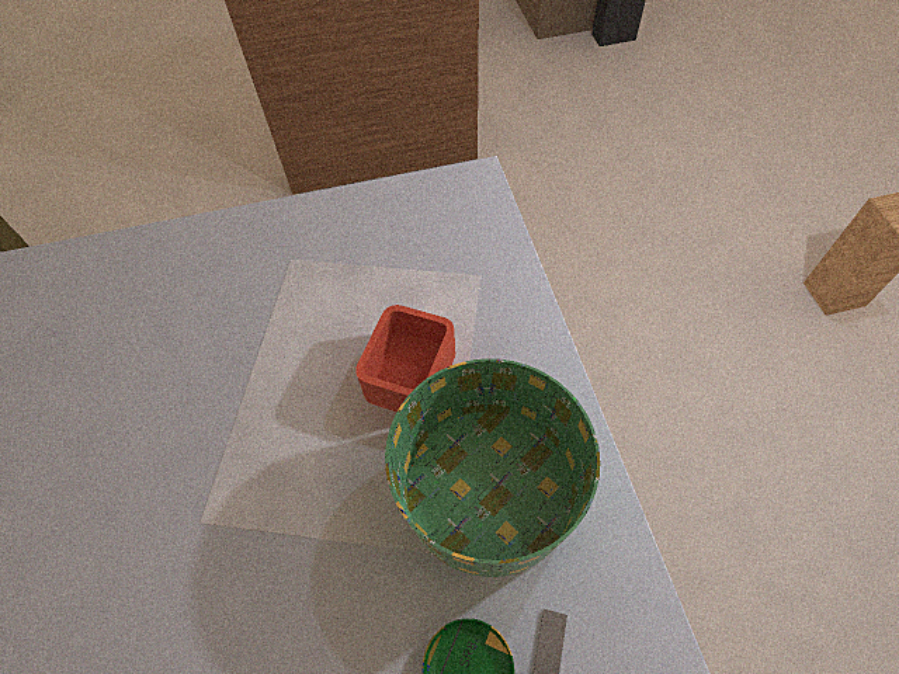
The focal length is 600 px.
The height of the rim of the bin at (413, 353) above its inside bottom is 4.9 centimeters.
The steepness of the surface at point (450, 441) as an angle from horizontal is 0 degrees.
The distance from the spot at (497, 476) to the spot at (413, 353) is 18.4 centimeters.
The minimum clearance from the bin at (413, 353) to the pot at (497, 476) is 1.3 centimeters.
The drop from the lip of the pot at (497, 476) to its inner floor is 10.6 centimeters.
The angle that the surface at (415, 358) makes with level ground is 0 degrees.
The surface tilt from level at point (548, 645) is 0 degrees.
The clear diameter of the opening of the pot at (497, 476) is 19.5 centimeters.
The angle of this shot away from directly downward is 32 degrees.
